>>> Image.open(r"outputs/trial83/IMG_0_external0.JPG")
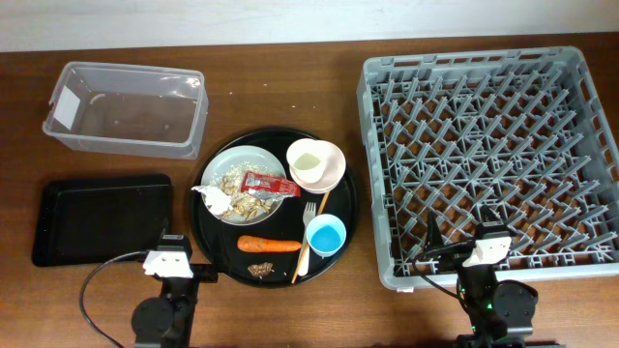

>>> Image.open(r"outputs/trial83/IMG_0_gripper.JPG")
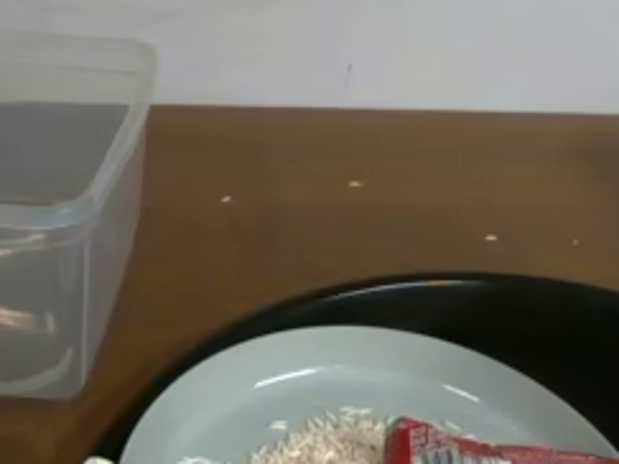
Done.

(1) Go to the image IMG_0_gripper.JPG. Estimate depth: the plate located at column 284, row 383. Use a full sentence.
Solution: The plate located at column 284, row 383 appears at a camera distance of 34.8 centimetres.
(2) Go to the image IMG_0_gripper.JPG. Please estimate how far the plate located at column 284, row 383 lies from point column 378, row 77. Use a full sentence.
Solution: The 3D distance between the plate located at column 284, row 383 and point column 378, row 77 comes to 34.4 centimetres.
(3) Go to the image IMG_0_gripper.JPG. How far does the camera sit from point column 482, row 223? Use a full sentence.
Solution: Along the camera's viewing axis, point column 482, row 223 is 50.7 centimetres out.
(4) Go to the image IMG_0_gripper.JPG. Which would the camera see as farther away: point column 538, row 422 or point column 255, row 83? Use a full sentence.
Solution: Of point column 538, row 422 and point column 255, row 83, the more distant from the viewpoint is point column 255, row 83.
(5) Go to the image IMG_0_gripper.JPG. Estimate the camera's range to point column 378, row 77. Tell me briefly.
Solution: Point column 378, row 77 is at a depth of 63.4 centimetres.
